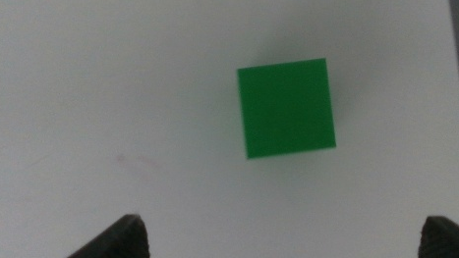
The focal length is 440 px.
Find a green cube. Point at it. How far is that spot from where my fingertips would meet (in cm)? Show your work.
Where the fingertips would meet: pixel (285, 245), depth ≈ 11.9 cm
Green cube: pixel (285, 108), depth ≈ 23.8 cm
Forward = object depth − fingertip depth = 23.8 − 11.9 = 11.9 cm
Right of the fingertips ≈ 0.7 cm
Down from the fingertips ≈ -4.2 cm
Total distance = √(forward² + right² + down²) = √(11.9² + 0.7² + (-4.2)²) = 12.6 cm
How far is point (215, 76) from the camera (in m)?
0.289
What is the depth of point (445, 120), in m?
0.294
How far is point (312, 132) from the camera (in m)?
0.239
